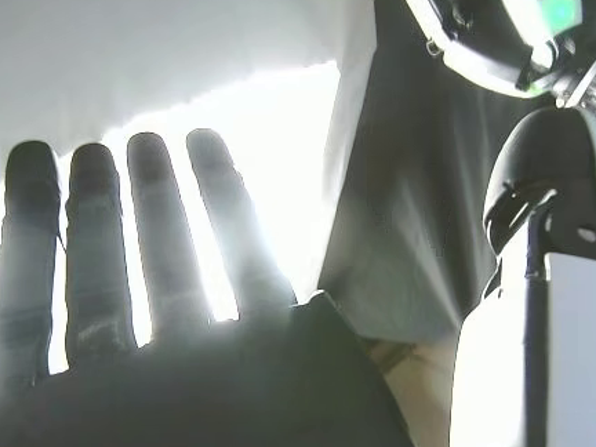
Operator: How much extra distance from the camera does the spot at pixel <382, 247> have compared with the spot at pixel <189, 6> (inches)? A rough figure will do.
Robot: About 14 in.
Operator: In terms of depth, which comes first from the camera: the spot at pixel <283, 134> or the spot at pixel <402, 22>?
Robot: the spot at pixel <283, 134>
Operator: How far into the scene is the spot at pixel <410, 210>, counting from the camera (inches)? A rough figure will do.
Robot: Estimated at 27 in.
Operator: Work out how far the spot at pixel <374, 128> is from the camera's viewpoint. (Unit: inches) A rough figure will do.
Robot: 24 in or so.
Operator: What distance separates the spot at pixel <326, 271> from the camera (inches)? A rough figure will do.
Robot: Roughly 28 in from the viewpoint.
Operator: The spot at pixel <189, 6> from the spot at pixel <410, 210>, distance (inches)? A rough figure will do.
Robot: It comes to 18 in.
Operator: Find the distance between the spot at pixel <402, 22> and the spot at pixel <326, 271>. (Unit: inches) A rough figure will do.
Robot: That's roughly 14 in.
